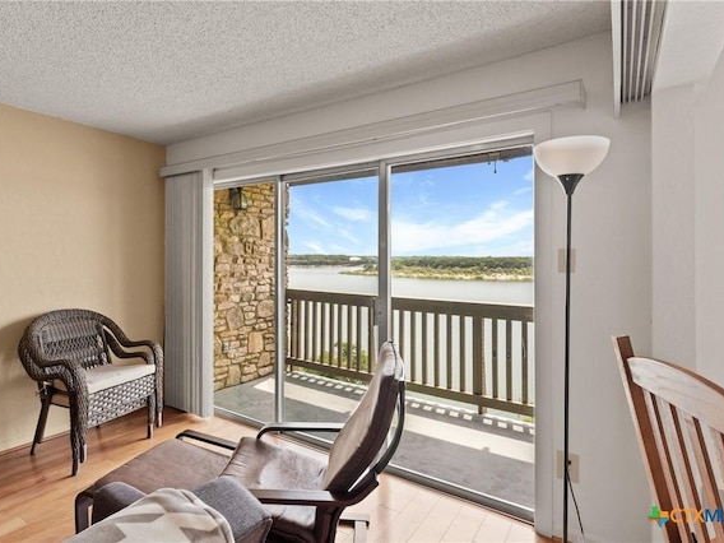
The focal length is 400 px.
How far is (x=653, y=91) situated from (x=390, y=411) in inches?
64.3

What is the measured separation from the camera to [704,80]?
1.59 m

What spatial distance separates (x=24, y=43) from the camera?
1899mm

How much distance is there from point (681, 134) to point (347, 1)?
1419mm

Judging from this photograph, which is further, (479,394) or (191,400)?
(191,400)

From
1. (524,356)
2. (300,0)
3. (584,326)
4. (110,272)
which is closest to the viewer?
(300,0)

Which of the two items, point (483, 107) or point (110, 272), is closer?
point (483, 107)

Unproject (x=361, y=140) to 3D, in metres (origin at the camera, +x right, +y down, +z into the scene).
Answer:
(-0.01, -0.81, 2.50)

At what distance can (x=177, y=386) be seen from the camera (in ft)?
11.6

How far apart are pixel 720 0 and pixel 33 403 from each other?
416 centimetres

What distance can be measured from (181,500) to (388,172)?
2241mm

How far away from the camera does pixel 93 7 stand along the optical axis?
164cm

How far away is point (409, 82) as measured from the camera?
237cm

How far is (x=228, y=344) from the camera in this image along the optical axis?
365cm

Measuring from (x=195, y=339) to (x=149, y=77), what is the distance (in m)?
2.05

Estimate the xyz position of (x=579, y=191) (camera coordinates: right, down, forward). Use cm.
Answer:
(102, -38, 195)

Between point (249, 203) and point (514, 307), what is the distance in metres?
2.36

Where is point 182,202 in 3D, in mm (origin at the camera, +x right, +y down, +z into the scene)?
(-1576, -610, 3496)

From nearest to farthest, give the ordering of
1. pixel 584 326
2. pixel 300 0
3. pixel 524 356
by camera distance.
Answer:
pixel 300 0 → pixel 584 326 → pixel 524 356

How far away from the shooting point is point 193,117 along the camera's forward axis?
117 inches

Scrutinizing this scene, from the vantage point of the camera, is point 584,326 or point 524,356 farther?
point 524,356

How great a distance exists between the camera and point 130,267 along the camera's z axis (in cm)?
346

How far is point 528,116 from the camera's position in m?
2.05
